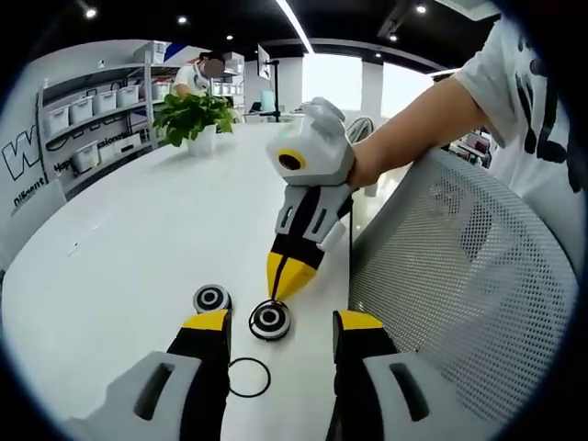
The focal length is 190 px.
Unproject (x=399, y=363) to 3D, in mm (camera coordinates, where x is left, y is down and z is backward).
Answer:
(-41, 53, -51)

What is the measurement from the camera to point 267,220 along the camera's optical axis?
34.8 centimetres

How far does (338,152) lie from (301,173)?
1.67 inches

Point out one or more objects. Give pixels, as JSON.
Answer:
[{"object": "loose rubber ring", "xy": [249, 377]}, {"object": "thin black rubber ring", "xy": [250, 323]}]

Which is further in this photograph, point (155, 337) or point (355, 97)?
point (355, 97)

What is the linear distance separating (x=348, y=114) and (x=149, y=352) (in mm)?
5892

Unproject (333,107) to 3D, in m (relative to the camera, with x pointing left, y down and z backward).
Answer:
(-0.040, -0.108, -0.153)

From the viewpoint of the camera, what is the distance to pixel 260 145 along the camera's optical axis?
84.3cm

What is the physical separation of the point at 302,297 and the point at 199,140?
0.78 metres

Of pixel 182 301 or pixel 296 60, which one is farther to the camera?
pixel 296 60

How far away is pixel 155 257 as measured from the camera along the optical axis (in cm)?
25.6

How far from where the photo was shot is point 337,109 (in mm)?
155

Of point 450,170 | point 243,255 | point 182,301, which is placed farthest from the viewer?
point 243,255

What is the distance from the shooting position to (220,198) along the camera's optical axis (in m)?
0.41

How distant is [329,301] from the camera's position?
0.698 feet

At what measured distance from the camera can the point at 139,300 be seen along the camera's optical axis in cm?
18.8

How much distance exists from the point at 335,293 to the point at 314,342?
6.9 cm

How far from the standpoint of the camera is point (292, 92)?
4660mm
